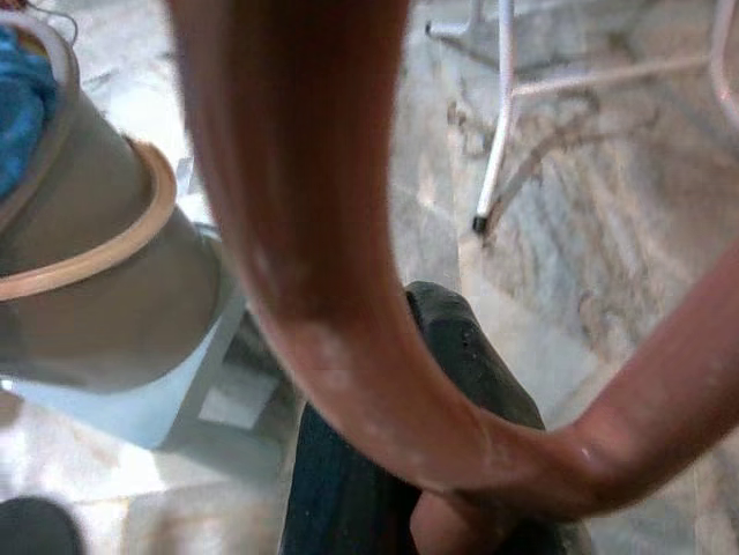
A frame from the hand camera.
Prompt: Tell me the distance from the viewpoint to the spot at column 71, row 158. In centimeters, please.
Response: 35.2 cm.

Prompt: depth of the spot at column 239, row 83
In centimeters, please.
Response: 7.6 cm.

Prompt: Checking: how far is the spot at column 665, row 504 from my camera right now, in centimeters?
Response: 62.6 cm.

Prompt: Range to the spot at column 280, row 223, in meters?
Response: 0.077 m.

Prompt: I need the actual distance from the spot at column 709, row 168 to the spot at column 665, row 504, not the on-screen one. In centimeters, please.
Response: 56.5 cm.

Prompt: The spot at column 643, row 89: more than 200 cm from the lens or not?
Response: Nope.

